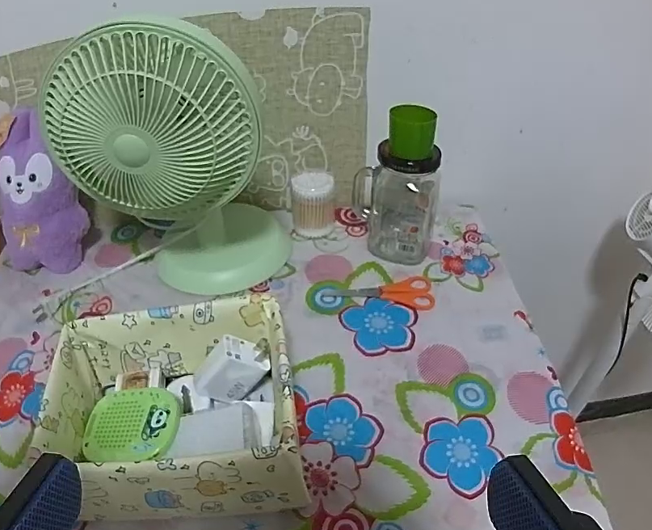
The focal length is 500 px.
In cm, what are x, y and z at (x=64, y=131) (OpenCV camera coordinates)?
(-23.7, -13.0, 40.4)

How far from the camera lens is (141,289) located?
1.919 feet

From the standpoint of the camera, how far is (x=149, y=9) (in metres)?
0.523

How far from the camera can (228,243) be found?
61.4 centimetres

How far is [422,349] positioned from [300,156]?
1.049 ft

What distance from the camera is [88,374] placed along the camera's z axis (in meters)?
0.417

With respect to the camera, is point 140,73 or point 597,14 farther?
point 597,14

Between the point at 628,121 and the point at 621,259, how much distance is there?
293mm

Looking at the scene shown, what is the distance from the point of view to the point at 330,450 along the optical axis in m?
0.417

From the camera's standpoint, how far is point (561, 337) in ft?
3.180

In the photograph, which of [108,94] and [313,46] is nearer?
[108,94]

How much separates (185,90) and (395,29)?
0.321 metres

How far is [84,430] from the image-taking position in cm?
37.7

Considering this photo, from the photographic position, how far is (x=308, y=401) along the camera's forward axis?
46.0 centimetres

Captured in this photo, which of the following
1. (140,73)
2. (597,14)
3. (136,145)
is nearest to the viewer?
(140,73)

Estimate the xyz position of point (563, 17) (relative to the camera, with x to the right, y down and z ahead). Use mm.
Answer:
(329, -345, 567)

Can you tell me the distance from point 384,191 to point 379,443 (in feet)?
0.927

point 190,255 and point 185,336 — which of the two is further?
point 190,255

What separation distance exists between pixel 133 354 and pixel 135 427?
8.0 centimetres

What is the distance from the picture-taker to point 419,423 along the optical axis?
0.438 meters

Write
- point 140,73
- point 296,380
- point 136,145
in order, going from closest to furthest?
point 140,73, point 136,145, point 296,380

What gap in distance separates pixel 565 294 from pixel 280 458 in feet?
2.516

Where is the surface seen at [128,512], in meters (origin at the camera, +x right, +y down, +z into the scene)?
(-0.154, 0.194, 0.335)
